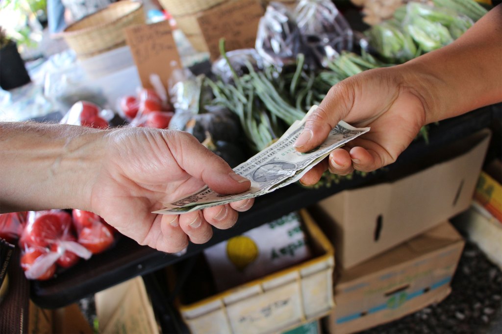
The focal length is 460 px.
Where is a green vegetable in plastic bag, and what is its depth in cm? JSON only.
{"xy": [392, 41], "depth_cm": 110.0}
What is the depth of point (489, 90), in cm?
79.7
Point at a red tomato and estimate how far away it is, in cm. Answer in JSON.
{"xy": [42, 231], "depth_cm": 78.0}
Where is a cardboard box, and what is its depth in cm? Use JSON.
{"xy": [404, 202], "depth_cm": 100.0}
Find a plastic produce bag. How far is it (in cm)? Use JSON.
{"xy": [49, 244], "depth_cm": 77.1}
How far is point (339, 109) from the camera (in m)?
0.712
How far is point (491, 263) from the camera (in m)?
1.266
